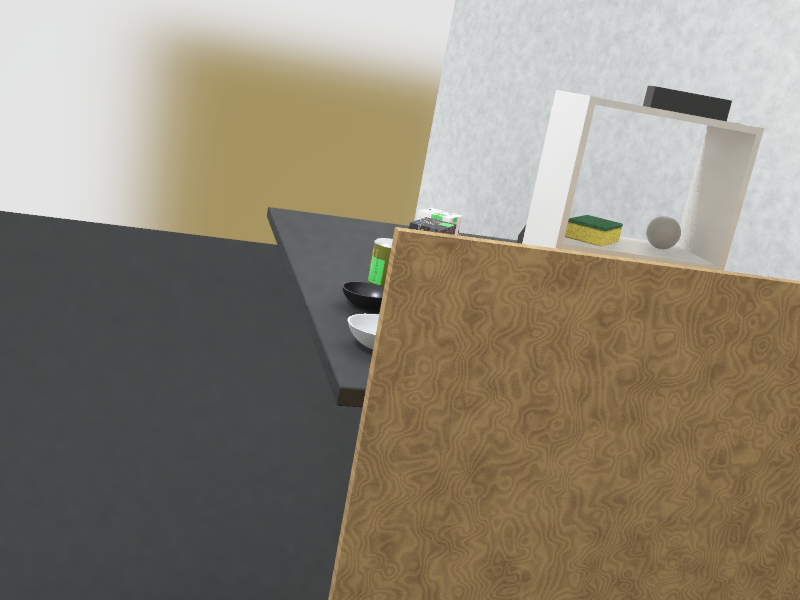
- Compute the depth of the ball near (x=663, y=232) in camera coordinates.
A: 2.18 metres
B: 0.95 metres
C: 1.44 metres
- C
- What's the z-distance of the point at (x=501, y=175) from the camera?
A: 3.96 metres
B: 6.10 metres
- B
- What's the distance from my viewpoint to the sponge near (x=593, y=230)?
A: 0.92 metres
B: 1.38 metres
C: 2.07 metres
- B
